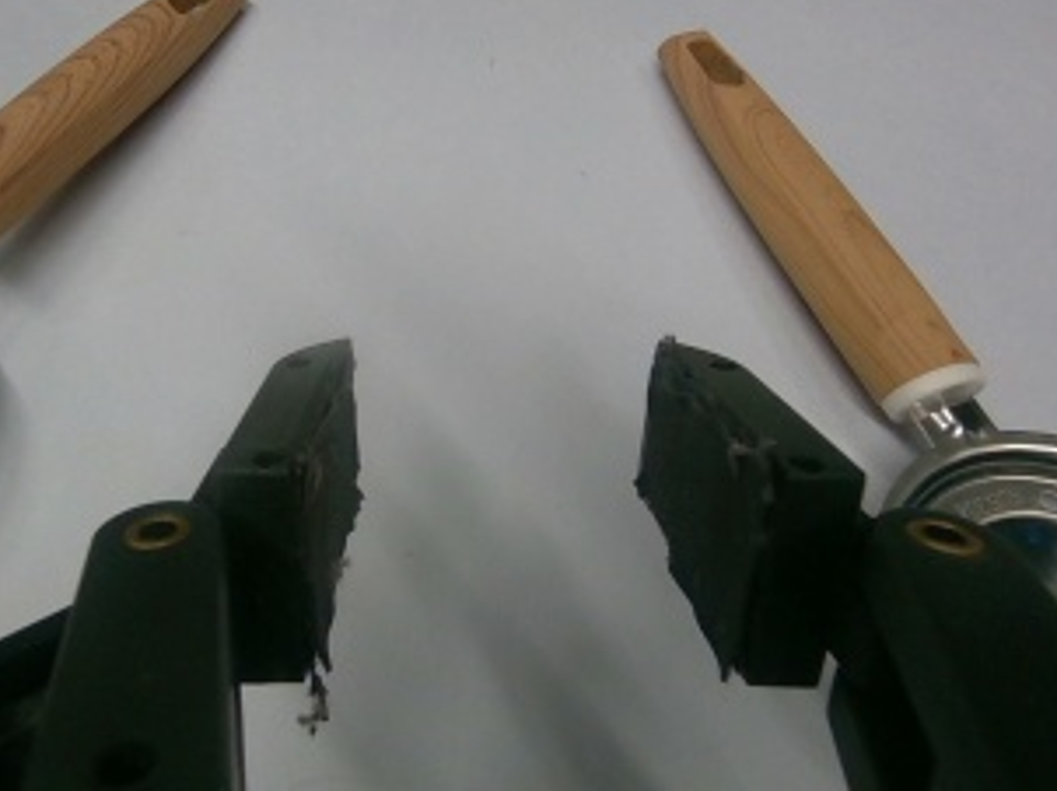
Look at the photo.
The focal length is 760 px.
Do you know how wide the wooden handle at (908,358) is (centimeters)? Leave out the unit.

2.0

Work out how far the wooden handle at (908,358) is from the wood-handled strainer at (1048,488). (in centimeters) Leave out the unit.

3.5

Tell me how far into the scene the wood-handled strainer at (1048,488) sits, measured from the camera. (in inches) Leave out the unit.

5.7

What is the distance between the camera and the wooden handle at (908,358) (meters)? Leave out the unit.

0.152

